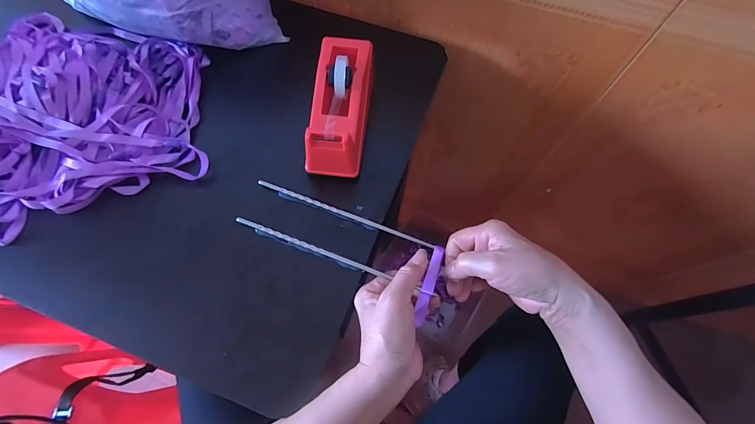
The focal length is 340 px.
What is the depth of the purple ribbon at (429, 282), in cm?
34.6
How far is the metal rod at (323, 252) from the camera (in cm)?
35.8
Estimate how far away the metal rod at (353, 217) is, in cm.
37.7
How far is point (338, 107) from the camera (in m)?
0.358
